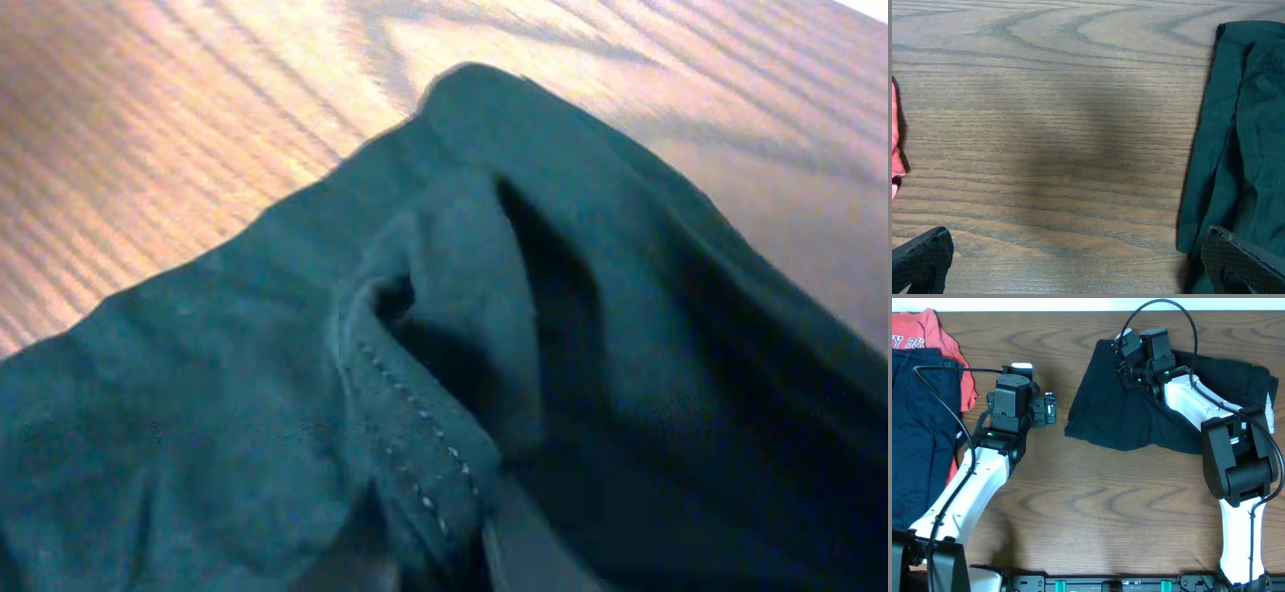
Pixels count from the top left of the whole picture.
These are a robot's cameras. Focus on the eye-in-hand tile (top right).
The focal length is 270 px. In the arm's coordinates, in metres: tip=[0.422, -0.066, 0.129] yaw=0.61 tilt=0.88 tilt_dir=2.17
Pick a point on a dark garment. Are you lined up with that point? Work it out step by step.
Dark garment: at (1281, 138)
Going straight down, the gripper lands at: (1075, 256)
Gap right in the image: about 0.199 m
Gap up in the image: about 0.106 m
Image right, in the arm's axes = (cos(yaw), sin(yaw)) = (cos(0.61), sin(0.61)) = (0.820, 0.573)
Image up, in the arm's axes = (-sin(yaw), cos(yaw)) = (-0.573, 0.820)
Move = gap right * image right + gap up * image up = 0.199 * (0.820, 0.573) + 0.106 * (-0.573, 0.820) = (0.102, 0.201) m
Goal = tip + move = (0.422, -0.066) + (0.102, 0.201) = (0.524, 0.135) m
Length of the move = sqrt(0.102^2 + 0.201^2) = 0.225 m
Lined up (within 0.02 m)? 0.225 >= 0.02, so no
